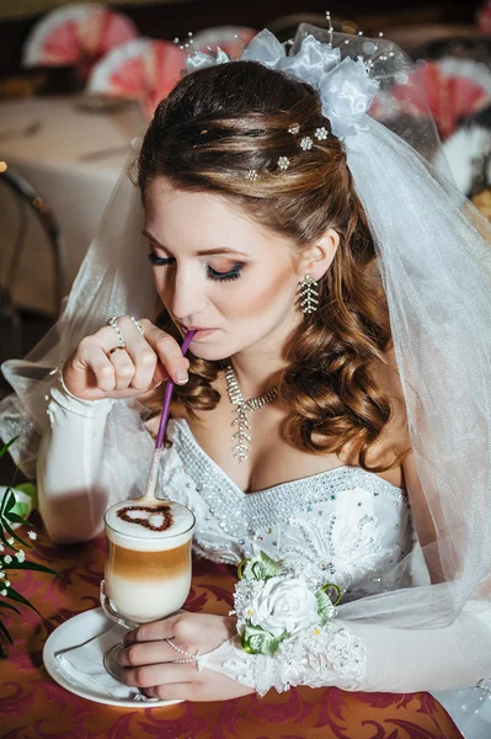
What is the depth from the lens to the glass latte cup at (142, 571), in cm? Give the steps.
Edge pixels: (139, 499), (139, 625)
Physical size parallel to the image plane ≈ 18.2 cm
Apparent size = 625 - 499 = 126 px
Focal length ≈ 940 px
Depth = focal length · physical size / apparent size = 940 · 18.2 / 126 = 135.8 cm
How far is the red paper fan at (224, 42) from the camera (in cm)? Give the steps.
Edge pixels: (193, 36), (252, 39)
Physical size parallel to the image plane ≈ 36.5 cm
Apparent size = √((252 - 193)² + (39 - 36)²) = 59 px
Depth = focal length · physical size / apparent size = 940 · 36.5 / 59 = 581.5 cm
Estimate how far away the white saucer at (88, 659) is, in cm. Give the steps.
Edge pixels: (79, 613), (153, 708)
Physical size parallel to the image plane ≈ 18.4 cm
Apparent size = √((153 - 79)² + (708 - 613)²) = 120 px
Depth = focal length · physical size / apparent size = 940 · 18.4 / 120 = 144.1 cm
